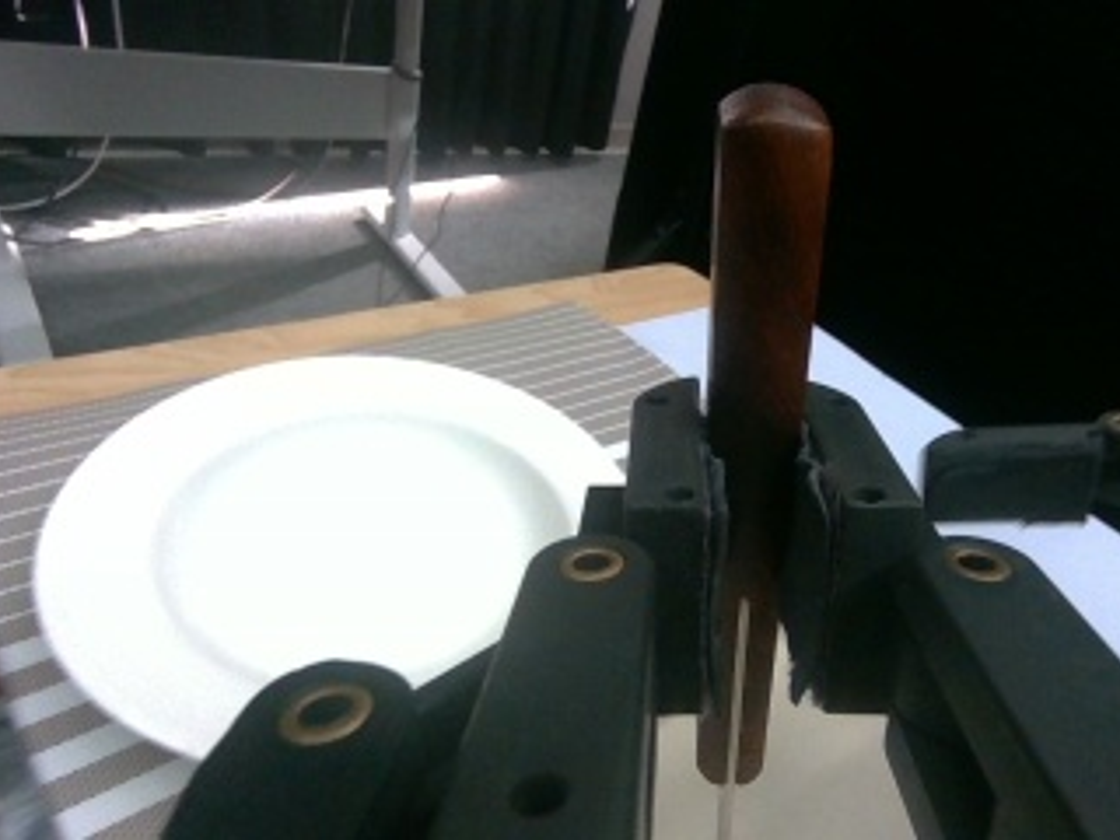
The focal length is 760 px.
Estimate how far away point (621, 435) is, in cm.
43.3
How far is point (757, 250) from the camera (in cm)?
7.9
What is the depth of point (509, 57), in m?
2.245
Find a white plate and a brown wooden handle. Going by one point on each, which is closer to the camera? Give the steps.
White plate: pixel (306, 519), depth ≈ 31.9 cm
Brown wooden handle: pixel (775, 152), depth ≈ 7.4 cm
Depths: 7.4 < 31.9
Closer to the camera: brown wooden handle
